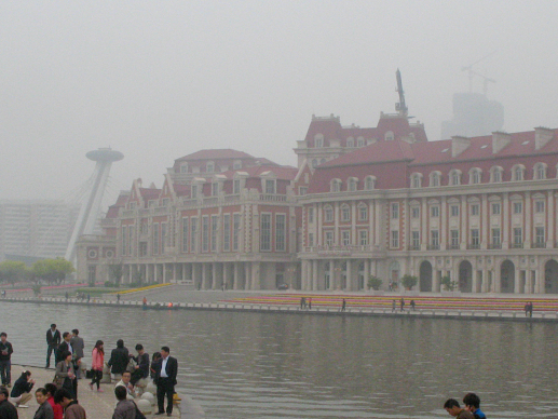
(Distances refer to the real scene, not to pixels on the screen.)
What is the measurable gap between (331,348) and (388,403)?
16.9 metres

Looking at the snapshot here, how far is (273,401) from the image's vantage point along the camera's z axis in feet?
81.7

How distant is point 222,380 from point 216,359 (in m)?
7.49

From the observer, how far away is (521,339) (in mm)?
45044

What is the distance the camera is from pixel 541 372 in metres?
30.9

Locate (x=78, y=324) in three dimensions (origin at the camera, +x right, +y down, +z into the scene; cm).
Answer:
(-1404, 808, 6120)

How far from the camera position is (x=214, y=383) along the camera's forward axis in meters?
28.6

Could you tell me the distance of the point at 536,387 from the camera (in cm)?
2697

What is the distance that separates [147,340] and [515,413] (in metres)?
26.7

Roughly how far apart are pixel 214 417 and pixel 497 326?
3659 centimetres

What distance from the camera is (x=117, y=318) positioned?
2729 inches

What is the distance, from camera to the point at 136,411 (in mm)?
14364

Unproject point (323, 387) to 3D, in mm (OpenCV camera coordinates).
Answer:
(1416, 5681, 27682)

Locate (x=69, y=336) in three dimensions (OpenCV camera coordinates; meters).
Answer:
(-6.11, 3.72, 25.51)

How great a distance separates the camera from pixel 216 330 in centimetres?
5433

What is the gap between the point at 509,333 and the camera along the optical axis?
49555 millimetres

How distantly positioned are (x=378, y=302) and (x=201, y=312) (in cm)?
1581
